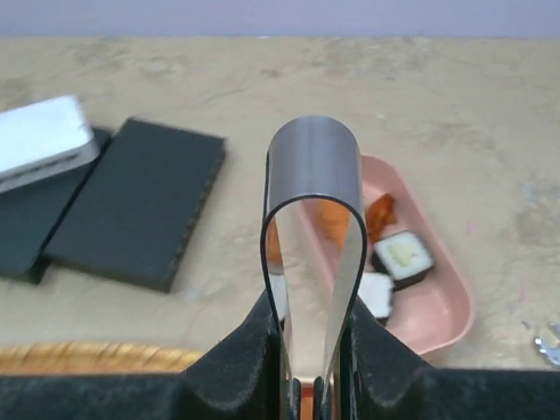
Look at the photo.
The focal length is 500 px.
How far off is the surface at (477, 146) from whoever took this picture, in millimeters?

520 mm

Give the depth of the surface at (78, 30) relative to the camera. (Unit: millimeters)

604 mm

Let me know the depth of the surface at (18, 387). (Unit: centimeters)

3.5 cm

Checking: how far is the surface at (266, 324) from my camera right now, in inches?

4.3 in

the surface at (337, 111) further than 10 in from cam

yes

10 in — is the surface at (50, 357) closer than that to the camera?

no

